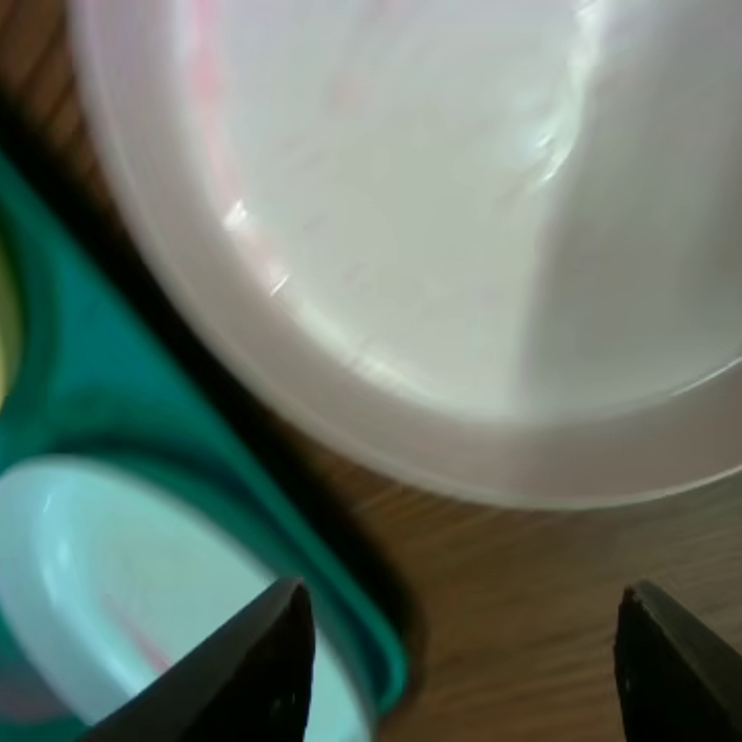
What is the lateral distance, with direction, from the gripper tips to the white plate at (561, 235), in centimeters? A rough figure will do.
2 cm to the right

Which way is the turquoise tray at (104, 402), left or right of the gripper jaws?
left

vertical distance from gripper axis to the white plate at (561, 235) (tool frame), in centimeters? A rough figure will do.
3 cm up

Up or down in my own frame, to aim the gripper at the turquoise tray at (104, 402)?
down

